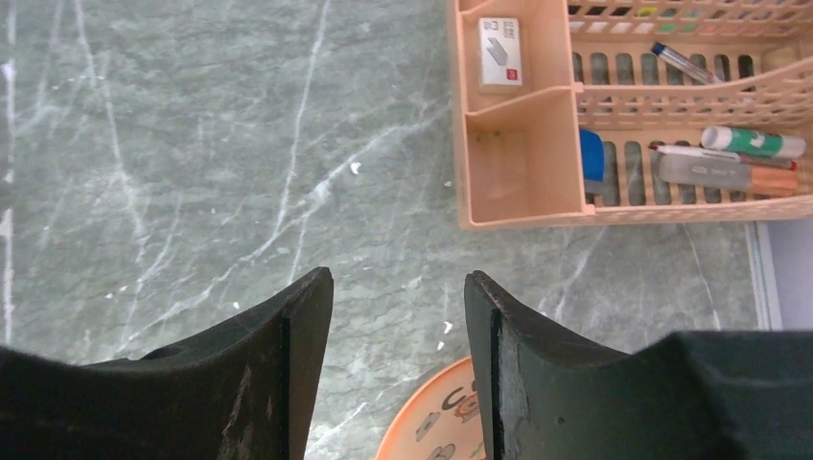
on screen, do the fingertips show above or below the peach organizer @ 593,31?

below

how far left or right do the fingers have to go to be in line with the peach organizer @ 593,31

right: 155 mm

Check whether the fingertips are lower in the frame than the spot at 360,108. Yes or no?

yes

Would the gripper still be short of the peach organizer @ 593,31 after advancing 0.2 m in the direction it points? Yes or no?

yes

